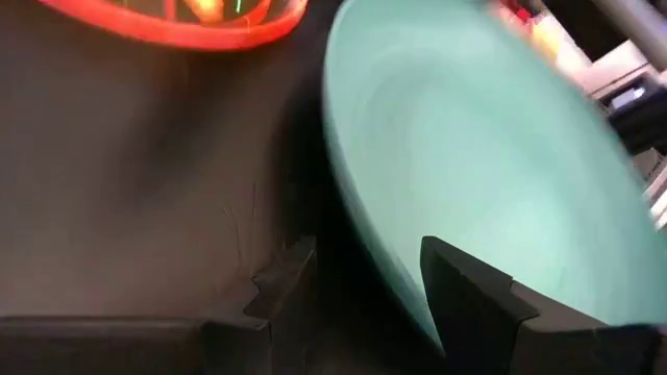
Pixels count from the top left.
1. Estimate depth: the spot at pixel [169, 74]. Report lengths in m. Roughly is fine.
Approximately 0.13 meters
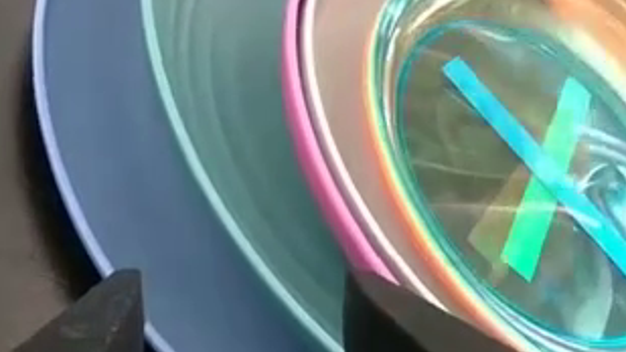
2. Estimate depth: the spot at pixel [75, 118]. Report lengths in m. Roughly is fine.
Approximately 0.18 meters
